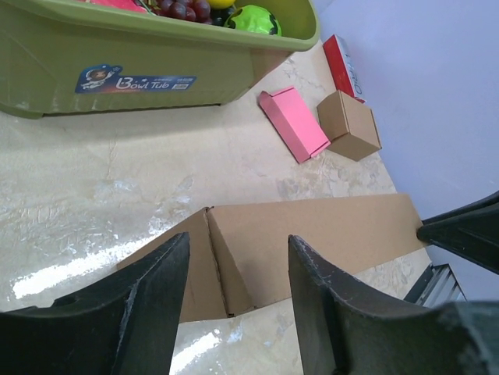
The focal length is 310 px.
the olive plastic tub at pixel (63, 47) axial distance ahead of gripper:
13.6 cm.
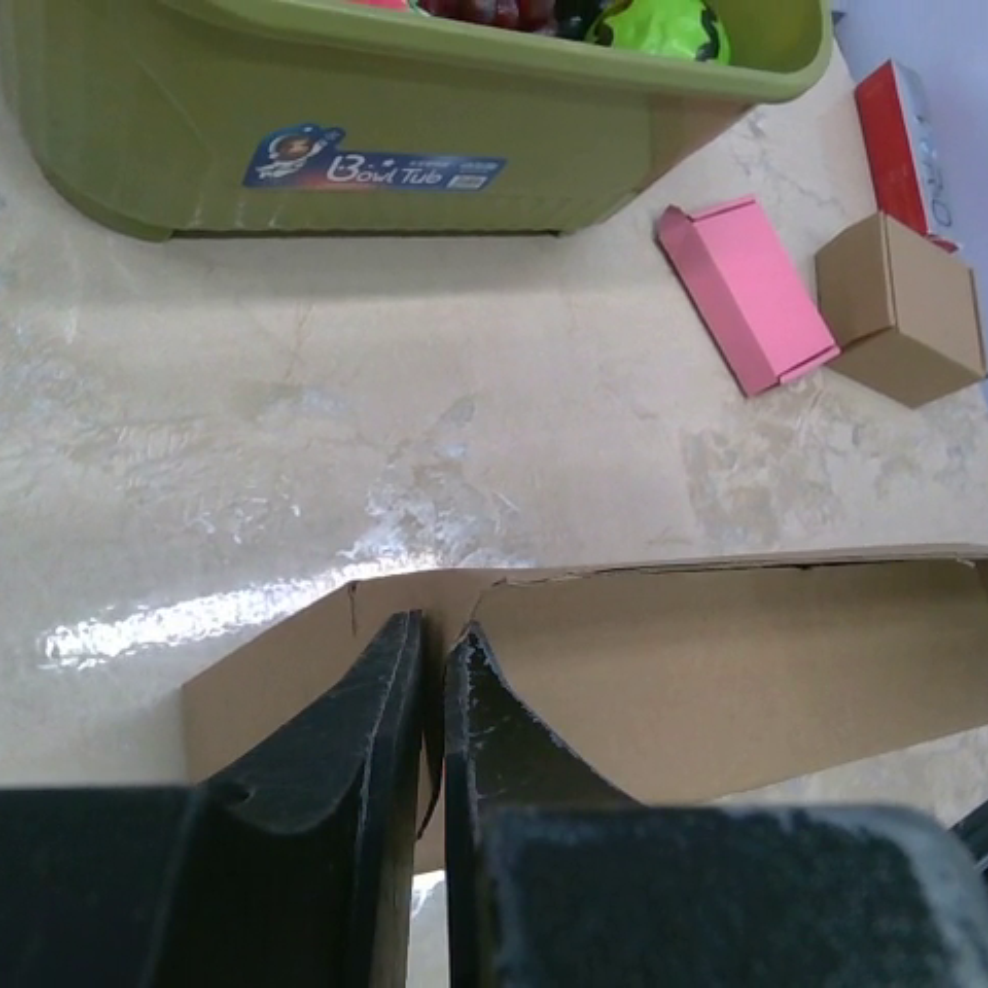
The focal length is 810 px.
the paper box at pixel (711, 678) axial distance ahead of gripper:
3.7 cm.
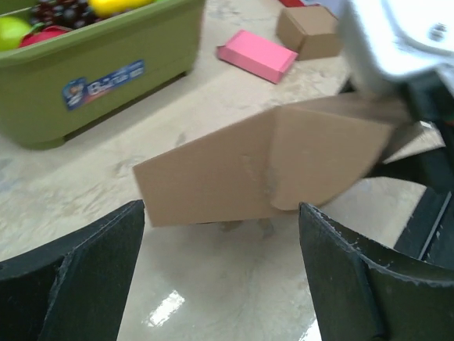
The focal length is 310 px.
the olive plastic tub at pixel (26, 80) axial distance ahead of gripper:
19.1 cm.
